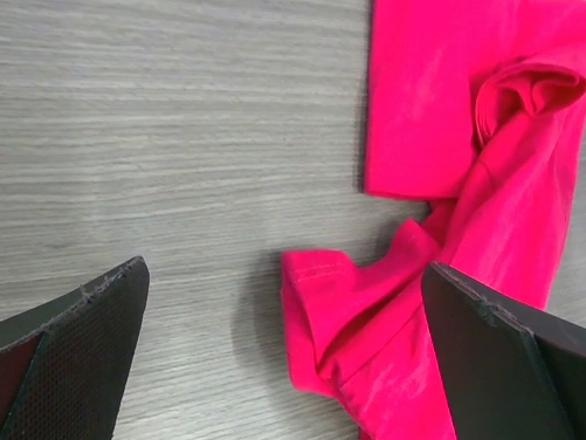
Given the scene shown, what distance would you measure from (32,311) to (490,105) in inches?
12.00

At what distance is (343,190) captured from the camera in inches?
11.28

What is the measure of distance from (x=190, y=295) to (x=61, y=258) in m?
0.06

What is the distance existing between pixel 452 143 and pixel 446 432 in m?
0.18

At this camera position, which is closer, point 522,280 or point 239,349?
point 239,349

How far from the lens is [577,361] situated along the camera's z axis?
7.0 centimetres

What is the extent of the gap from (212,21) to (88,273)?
0.16m

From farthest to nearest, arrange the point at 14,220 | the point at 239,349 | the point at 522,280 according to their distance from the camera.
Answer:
the point at 522,280, the point at 239,349, the point at 14,220

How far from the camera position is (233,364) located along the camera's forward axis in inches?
9.64

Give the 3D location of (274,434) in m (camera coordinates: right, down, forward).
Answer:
(-0.010, 0.116, 0.249)

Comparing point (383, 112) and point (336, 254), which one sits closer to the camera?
point (336, 254)

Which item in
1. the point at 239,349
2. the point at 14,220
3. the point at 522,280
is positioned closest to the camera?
the point at 14,220

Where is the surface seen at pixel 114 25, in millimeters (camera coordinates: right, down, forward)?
(-95, -103, 241)

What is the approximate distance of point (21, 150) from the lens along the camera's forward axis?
216mm

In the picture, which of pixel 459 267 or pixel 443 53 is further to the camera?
pixel 443 53

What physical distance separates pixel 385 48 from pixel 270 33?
80 mm

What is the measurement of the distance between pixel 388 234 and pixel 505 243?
0.07m

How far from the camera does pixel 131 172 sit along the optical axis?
236 millimetres

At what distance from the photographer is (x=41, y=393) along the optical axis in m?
0.09

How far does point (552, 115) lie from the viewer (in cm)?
29.6

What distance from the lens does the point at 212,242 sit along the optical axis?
248 mm

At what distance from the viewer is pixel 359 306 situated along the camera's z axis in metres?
0.23

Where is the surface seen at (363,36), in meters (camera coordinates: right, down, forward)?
(0.048, -0.124, 0.308)
